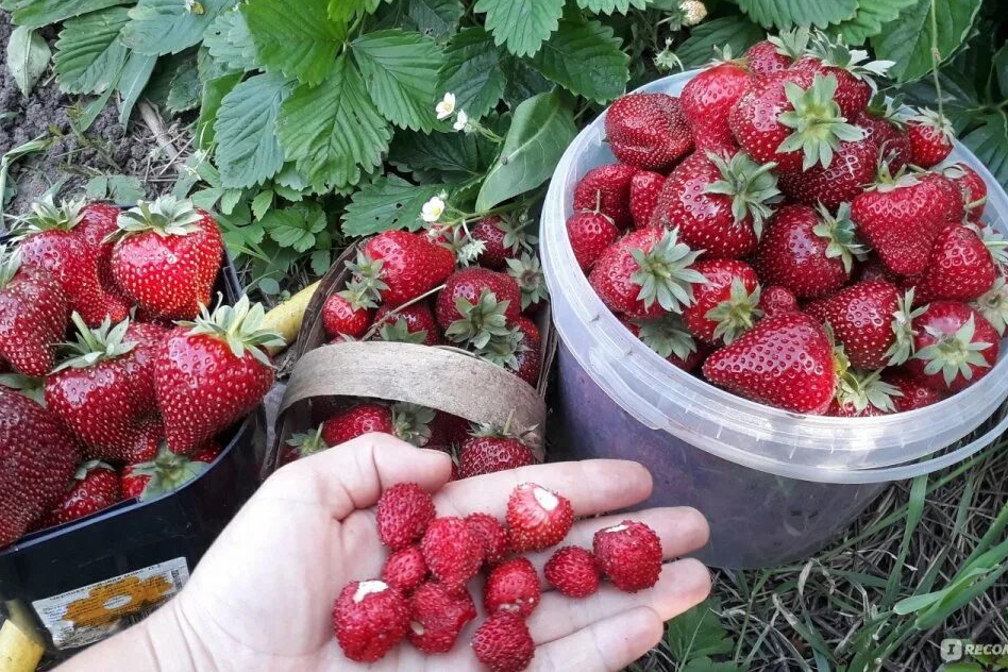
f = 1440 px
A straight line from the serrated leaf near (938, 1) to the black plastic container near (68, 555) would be 0.432 meters long.
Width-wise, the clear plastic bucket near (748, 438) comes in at 0.192 meters.
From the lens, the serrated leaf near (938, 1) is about 0.637 meters away.
